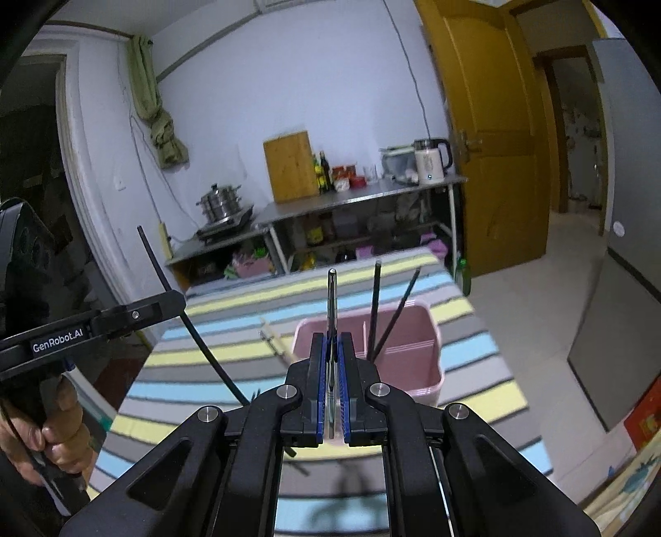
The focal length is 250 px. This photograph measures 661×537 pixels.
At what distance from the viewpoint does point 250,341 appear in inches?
20.05

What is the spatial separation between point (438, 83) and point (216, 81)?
1551mm

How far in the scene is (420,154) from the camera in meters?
1.15

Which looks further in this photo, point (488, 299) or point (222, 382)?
point (488, 299)

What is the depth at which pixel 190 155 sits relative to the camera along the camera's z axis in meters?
1.51

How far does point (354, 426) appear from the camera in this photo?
6.7cm

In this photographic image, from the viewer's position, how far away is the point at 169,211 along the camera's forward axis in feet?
4.79

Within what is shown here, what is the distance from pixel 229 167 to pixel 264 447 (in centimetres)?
186.3

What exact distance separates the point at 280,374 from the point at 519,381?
111.5 cm

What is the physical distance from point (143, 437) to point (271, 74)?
6.289 feet

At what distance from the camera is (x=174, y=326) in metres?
0.64

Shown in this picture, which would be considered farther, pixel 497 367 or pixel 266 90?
pixel 266 90

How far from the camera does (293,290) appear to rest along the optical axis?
647mm

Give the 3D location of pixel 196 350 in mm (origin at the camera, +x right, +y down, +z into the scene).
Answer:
(-309, 170, 522)

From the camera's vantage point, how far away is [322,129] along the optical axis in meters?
1.47

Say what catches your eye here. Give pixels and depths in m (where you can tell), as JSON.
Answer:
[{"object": "steel shelf", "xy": [355, 198], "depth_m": 1.267}, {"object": "yellow door", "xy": [495, 165], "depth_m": 1.203}, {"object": "metal utensil handle", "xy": [331, 297]}, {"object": "pink utensil bin", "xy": [430, 363], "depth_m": 0.245}, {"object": "wooden-handled utensil", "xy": [274, 337]}]

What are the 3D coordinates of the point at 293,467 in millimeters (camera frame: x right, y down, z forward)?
(-45, 244, 258)

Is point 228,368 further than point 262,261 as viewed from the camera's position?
No
